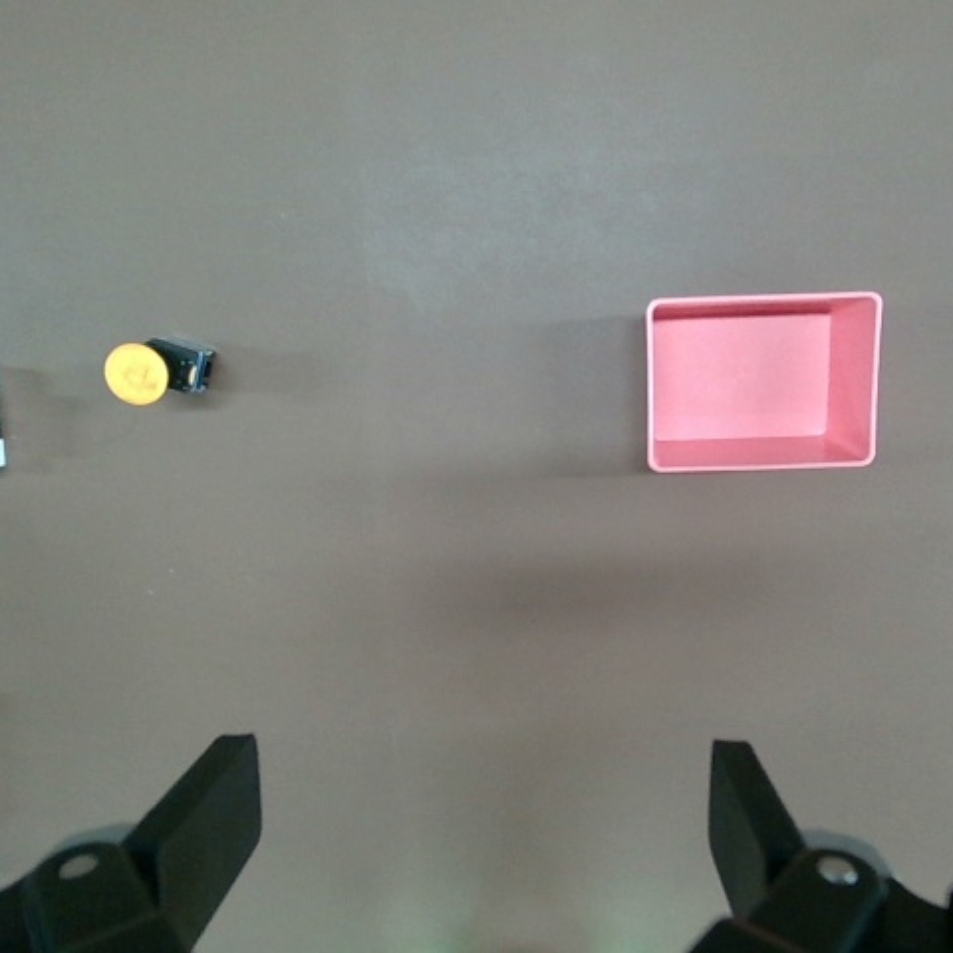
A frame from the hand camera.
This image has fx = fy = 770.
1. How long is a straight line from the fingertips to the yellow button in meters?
0.420
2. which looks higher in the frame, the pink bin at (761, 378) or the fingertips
the pink bin at (761, 378)
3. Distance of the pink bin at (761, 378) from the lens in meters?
0.546
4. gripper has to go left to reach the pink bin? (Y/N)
N
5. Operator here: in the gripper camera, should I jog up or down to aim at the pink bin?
up
